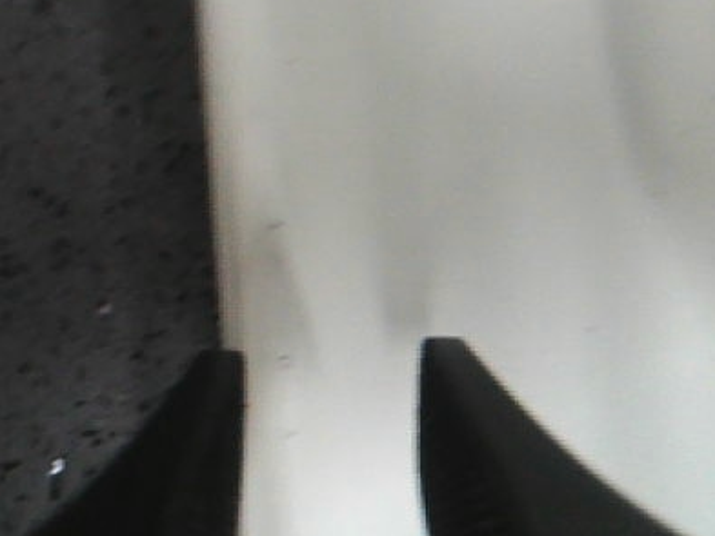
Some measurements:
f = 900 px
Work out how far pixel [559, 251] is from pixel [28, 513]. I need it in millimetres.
93
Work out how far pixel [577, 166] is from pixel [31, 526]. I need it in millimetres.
103
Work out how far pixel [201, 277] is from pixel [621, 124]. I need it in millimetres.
72
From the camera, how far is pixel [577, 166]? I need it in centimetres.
14.5
